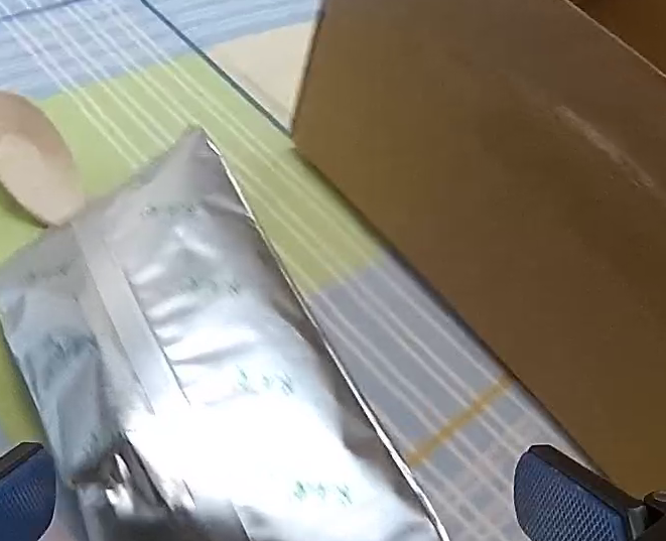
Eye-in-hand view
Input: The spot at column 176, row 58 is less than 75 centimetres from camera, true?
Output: Yep.
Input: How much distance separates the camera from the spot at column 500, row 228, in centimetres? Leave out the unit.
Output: 24.1
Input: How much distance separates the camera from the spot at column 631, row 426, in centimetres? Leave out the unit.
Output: 22.4
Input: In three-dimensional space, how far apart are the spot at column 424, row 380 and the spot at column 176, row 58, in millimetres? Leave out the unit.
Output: 192
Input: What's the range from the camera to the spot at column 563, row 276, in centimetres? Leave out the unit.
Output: 22.7
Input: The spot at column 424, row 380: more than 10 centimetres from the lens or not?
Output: Yep.
